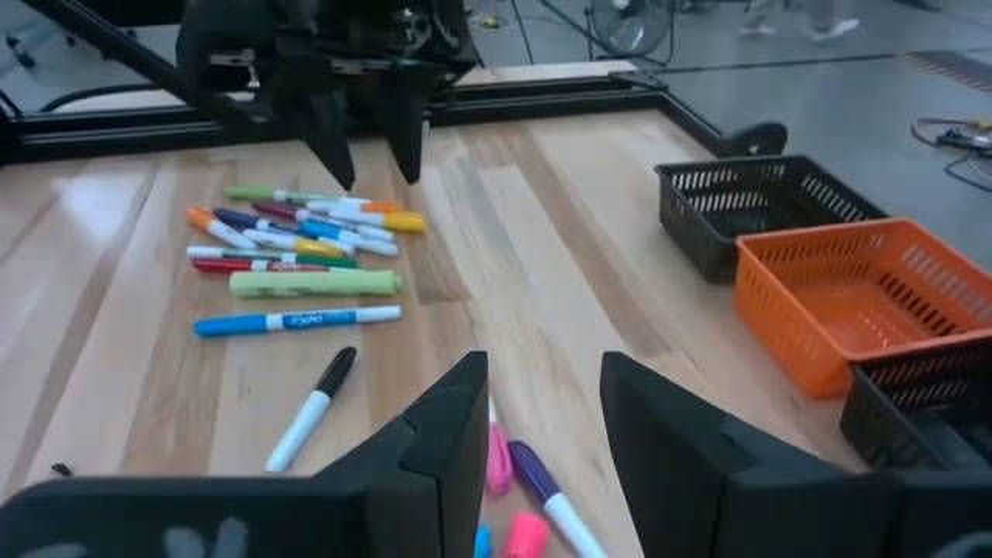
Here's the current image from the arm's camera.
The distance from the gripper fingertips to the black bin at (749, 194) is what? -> 43.9 cm
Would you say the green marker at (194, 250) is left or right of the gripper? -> Left
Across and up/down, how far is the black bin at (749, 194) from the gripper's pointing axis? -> Right: 22.6 cm; down: 3.4 cm
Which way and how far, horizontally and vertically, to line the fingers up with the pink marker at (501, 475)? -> Left: 0.9 cm; down: 13.3 cm
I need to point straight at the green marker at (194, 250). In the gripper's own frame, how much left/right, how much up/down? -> Left: 25.1 cm; down: 6.0 cm
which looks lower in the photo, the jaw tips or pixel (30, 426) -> Pixel (30, 426)
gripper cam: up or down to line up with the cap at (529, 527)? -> Down
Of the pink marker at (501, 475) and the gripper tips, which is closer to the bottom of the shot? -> The pink marker at (501, 475)
